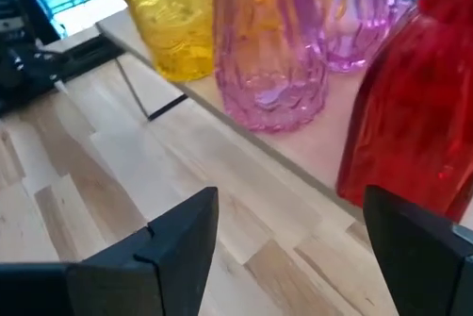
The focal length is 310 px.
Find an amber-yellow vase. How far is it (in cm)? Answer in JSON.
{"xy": [170, 0], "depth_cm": 20.2}
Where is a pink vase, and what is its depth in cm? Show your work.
Location: (270, 67)
Endpoints: (216, 54), (320, 54)
Size in pixels = 320 - 216 = 104 px
Physical size ≈ 5.5 cm
Distance = focal length * physical size / size in pixels = 310 * 5.5 / 104 = 16.4 cm
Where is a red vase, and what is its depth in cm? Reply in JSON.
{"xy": [442, 88], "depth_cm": 8.8}
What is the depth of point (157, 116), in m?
0.440
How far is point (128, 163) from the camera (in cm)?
38.5
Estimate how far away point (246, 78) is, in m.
0.162
